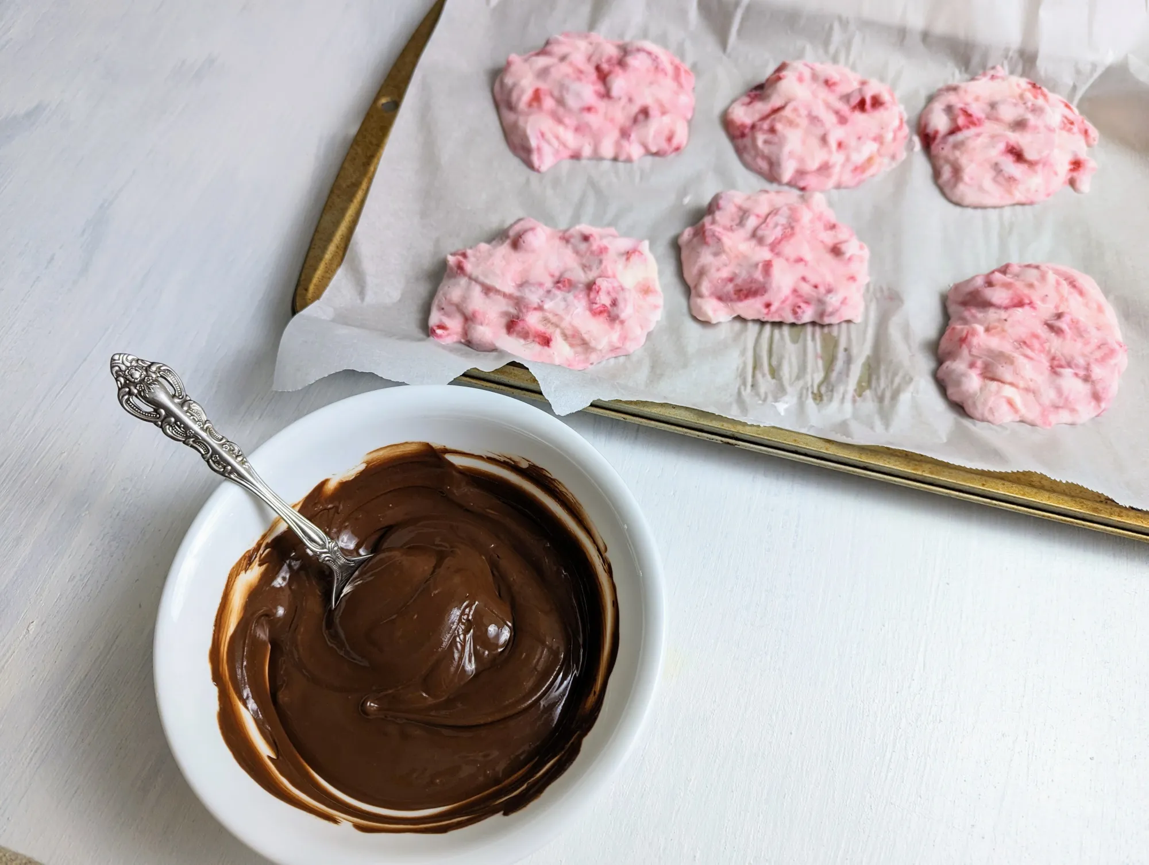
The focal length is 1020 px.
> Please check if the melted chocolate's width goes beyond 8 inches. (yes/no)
No
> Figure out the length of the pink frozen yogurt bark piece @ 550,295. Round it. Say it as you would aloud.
Four inches
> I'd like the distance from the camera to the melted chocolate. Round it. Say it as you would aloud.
Twelve inches
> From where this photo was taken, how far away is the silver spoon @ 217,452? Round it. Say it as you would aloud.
Twelve inches
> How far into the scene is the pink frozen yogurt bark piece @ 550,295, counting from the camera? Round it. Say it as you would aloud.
Seventeen inches
